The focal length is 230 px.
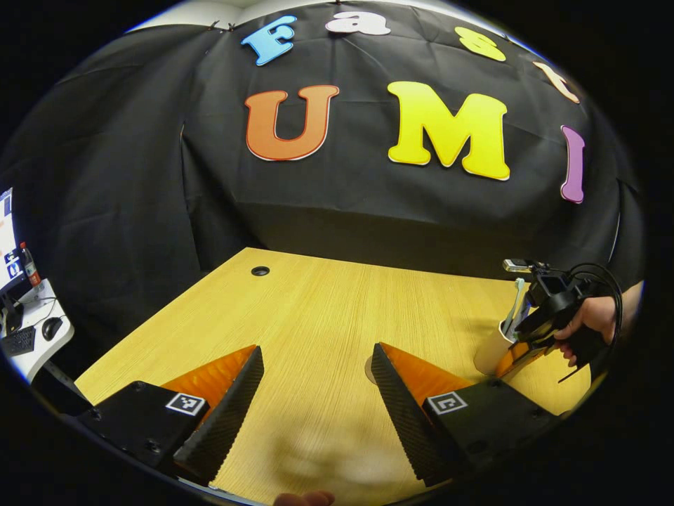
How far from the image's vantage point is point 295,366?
29.8 cm

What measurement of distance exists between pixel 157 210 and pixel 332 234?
1.968 ft

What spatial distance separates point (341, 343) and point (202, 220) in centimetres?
66.2

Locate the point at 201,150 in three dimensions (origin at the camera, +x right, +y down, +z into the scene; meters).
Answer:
(-0.430, -0.382, 0.558)

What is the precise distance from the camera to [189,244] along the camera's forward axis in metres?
0.704

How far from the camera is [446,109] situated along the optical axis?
424mm

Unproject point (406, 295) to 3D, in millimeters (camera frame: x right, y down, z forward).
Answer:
(167, 113, 508)

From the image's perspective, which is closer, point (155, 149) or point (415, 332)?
point (415, 332)

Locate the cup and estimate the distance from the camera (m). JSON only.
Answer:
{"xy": [491, 349], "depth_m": 0.270}

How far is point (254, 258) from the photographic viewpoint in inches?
25.45

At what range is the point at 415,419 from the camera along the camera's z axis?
0.063 m

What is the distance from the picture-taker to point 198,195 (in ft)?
2.091

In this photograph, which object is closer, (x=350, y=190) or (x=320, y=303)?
(x=320, y=303)

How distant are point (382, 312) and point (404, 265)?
242mm

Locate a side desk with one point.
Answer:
(59,336)

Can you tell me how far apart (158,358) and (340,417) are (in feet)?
1.008

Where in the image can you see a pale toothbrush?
(519, 293)

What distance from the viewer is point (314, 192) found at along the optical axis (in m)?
0.599

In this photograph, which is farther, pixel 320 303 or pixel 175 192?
pixel 175 192

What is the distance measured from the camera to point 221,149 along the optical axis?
56.8 centimetres
